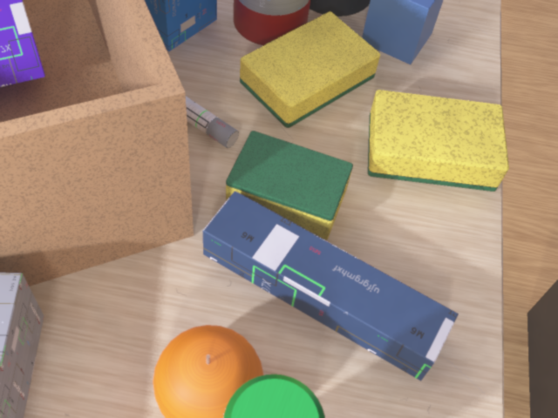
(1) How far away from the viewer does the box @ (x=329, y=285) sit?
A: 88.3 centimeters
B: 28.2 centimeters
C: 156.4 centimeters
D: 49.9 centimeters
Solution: D
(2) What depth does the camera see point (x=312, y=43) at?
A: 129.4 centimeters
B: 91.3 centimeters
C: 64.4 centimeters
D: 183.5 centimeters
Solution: C
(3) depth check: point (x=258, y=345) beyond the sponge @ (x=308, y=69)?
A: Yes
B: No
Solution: B
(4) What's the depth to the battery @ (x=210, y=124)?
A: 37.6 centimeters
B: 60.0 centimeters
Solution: B
